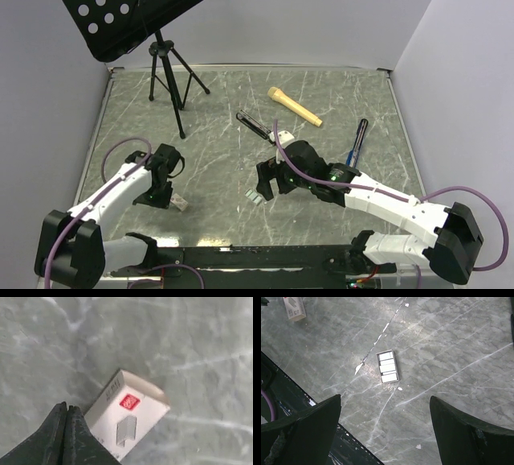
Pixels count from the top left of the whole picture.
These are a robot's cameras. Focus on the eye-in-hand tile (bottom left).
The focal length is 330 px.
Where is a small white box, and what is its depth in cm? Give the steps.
Location: (126, 414)
Opposite edges: (103, 389), (147, 432)
Span in pixels = sqrt((147 - 103)^2 + (432 - 389)^2) = 62 px
Actual span: about 3.4 cm
Distance from the camera = focal length * actual span / span in pixels = 330 * 3.4 / 62 = 18.1 cm
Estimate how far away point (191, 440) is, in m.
0.207
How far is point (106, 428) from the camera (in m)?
0.180
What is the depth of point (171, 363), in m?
0.178
